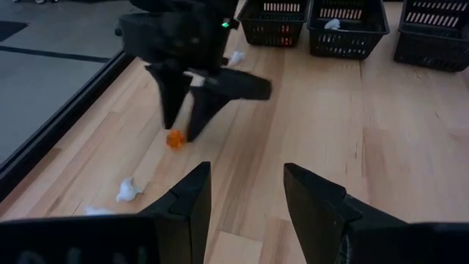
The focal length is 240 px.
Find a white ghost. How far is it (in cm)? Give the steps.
Location: (129, 191)
Edges: (116, 199), (132, 186)
Size in the image = √((132 - 116)² + (199 - 186)²) = 21 px
Actual size ≈ 2.1 cm
Depth = focal length · actual size / size in the image = 240 · 2.1 / 21 = 24.0 cm
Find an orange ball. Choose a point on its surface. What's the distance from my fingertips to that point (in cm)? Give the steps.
Where the fingertips would meet: pixel (258, 175), depth ≈ 11.0 cm
Orange ball: pixel (174, 139), depth ≈ 29.3 cm
Ahead = object depth - fingertip depth = 29.3 - 11.0 = 18.3 cm
Right of the fingertips ≈ -8.6 cm
Down from the fingertips ≈ -1.2 cm
Straight-line distance = √(ahead² + right² + down²) = √(18.3² + (-8.6)² + (-1.2)²) = 20.3 cm
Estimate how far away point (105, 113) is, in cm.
34.7
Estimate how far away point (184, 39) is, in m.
0.196
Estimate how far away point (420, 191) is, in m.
0.235
